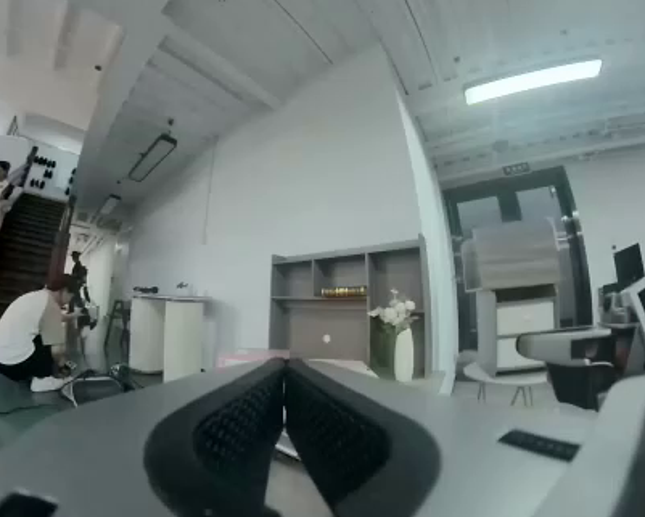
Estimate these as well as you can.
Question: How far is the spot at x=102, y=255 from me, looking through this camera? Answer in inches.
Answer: The camera is 154.3 inches from the spot at x=102, y=255.

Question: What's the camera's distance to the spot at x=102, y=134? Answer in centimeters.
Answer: Somewhere near 176.6 centimeters.

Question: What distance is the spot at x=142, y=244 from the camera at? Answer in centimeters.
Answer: The camera is 324.4 centimeters from the spot at x=142, y=244.

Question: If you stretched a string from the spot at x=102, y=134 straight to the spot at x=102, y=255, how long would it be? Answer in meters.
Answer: I get 3.448 meters.

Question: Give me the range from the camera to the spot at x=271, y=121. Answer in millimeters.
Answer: 1926 millimeters, roughly.

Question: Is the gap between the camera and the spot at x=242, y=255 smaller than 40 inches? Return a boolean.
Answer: False

